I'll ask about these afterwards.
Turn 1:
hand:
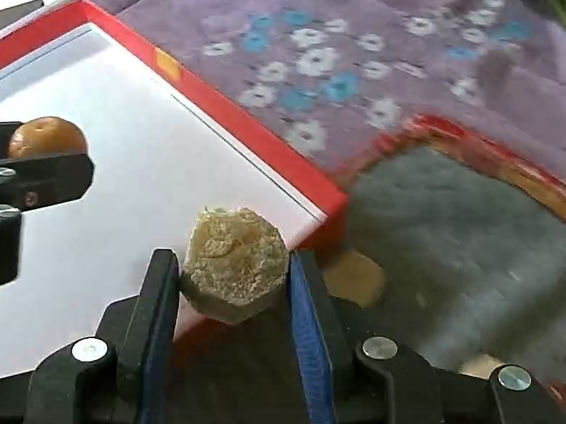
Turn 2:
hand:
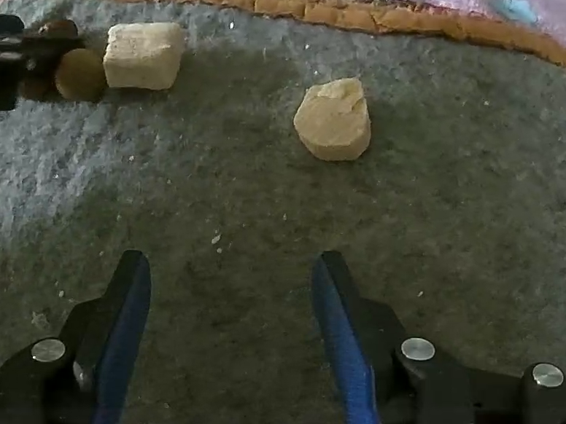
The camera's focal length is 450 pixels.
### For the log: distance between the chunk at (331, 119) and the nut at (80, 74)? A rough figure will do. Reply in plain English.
That's roughly 11 cm.

